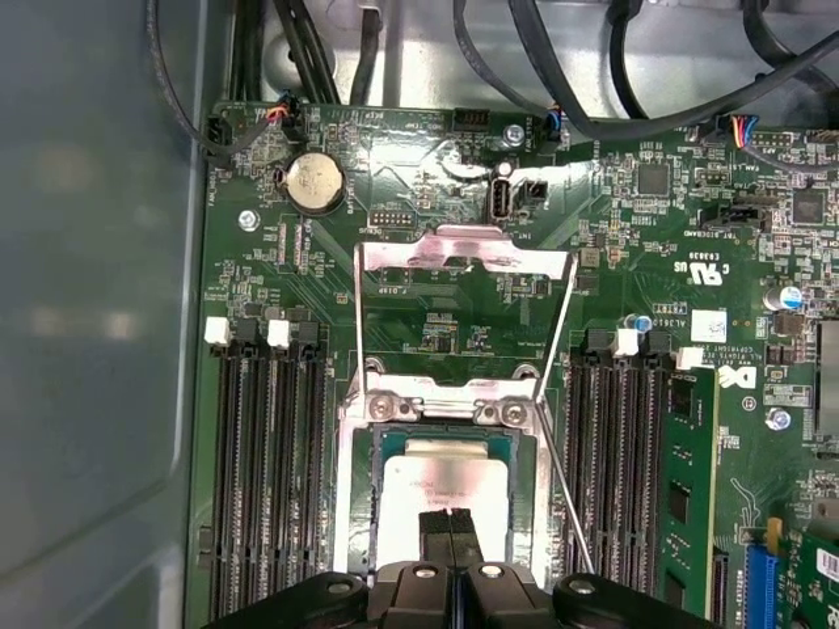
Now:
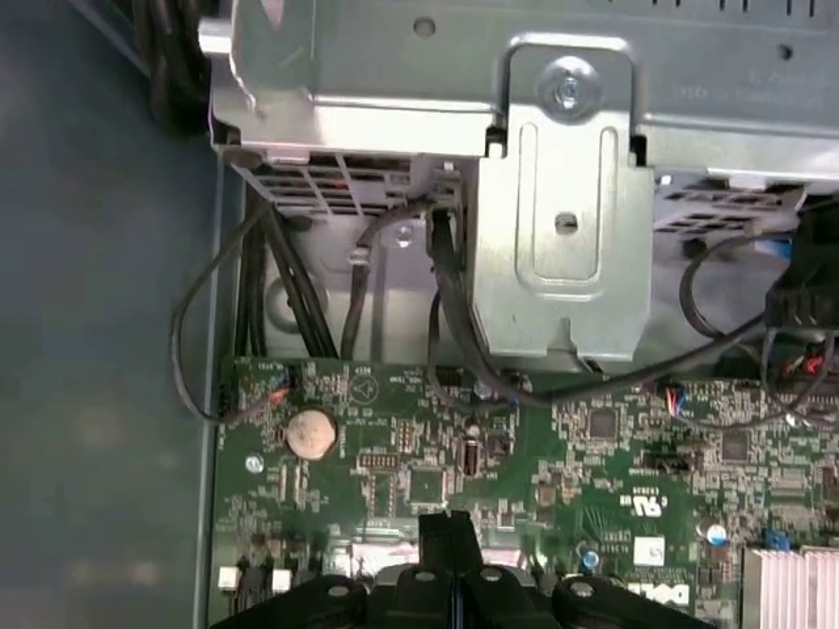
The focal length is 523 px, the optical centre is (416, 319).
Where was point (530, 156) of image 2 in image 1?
out of view
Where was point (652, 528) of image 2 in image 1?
[712, 300]
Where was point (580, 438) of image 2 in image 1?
[626, 194]
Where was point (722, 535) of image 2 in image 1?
[798, 300]
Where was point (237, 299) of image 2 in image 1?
[232, 53]
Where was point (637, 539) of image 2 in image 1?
[695, 312]
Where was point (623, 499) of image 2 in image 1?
[678, 266]
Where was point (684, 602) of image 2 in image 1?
[751, 385]
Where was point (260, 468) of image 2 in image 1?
[255, 225]
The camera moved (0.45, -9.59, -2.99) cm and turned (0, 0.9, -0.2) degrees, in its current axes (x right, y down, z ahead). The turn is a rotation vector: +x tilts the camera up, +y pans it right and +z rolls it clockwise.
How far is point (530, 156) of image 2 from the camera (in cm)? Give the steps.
In image 1: out of view, so can't triangulate
Estimated depth ≈ 14.0 cm
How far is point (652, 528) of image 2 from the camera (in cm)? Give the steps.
In image 1: (712, 300)
Lens distortion: small
Corrected for the turn = (712, 300) rotated by (0, -0.9, 0.2) degrees = (701, 301)
Parallax in y = 301 − 528 = -227 px
Pixels from centre = 301 − 319 = -18 px
Depth = (focal length × move down − pixels from centre × move ahead) ÷ parallax = (523 × (-9.59) − (-18) × (-2.99)) ÷ (-227) = (-5015.57 − 53.82) ÷ (-227) = -5069.39 ÷ (-227) = 22.3 cm
